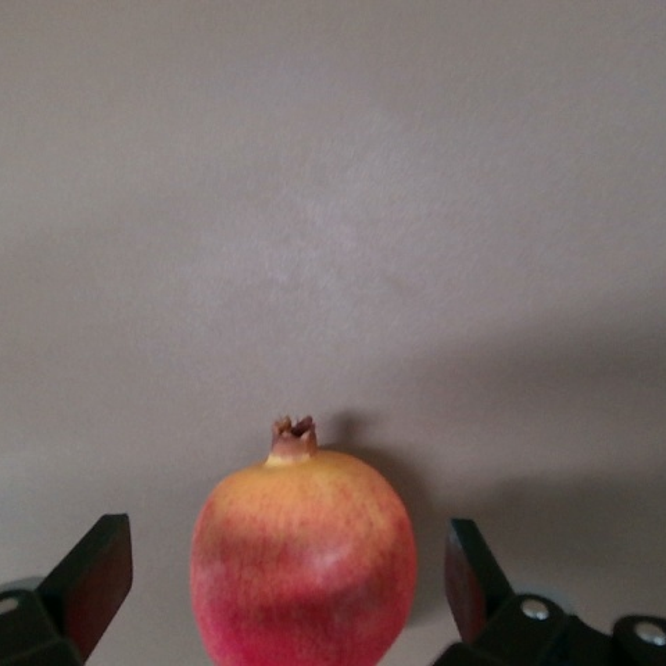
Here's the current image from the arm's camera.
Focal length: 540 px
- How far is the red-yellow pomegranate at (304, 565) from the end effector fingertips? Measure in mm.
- 19 millimeters from the fingertips.
